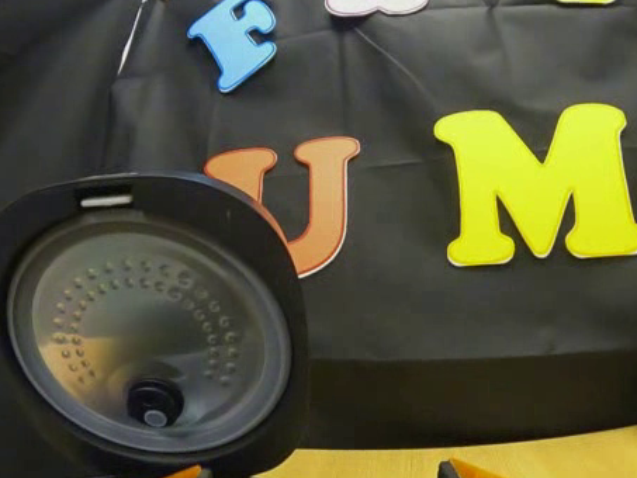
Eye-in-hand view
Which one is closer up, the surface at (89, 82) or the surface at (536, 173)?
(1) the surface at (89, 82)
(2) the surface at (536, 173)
2

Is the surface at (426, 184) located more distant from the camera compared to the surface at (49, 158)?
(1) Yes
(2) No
2

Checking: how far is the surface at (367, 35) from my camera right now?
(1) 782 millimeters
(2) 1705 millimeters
1

